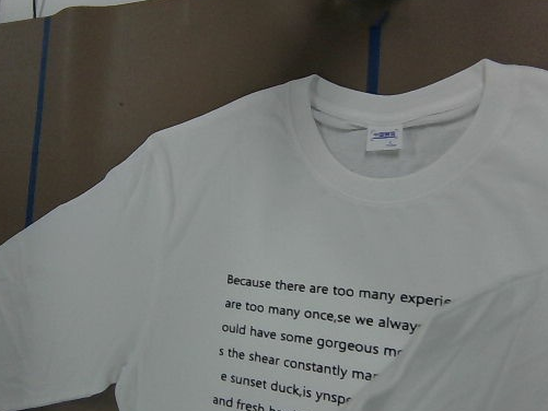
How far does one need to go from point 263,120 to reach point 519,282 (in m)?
0.26

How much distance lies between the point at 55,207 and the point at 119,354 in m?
0.19

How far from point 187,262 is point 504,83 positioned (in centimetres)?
32.8

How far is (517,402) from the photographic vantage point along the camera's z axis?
13.89 inches

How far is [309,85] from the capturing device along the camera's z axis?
475 millimetres

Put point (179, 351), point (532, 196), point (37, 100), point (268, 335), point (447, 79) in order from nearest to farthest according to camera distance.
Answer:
point (532, 196) → point (447, 79) → point (268, 335) → point (179, 351) → point (37, 100)

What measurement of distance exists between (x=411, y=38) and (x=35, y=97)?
0.44 m

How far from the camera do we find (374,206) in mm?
441

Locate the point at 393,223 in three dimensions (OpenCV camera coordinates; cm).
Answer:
(10.2, 1.5, 43.3)

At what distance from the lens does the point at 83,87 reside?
58.0cm

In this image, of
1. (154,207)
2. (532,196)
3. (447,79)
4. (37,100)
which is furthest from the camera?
(37,100)

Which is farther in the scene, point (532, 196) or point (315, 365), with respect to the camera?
point (315, 365)

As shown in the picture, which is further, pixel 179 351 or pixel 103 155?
pixel 103 155

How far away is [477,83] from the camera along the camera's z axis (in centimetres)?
42.2

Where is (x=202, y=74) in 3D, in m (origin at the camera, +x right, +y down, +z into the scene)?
(-0.073, -0.135, 0.523)

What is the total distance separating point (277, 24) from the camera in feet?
1.63

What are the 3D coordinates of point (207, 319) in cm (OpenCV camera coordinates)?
(-6.5, 11.1, 48.7)

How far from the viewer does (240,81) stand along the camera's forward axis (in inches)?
19.93

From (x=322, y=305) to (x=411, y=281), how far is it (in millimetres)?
80

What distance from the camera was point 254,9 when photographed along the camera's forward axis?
508 mm

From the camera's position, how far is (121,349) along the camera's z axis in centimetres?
52.1

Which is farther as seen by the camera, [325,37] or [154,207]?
[154,207]

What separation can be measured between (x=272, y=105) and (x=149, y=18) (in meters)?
0.19
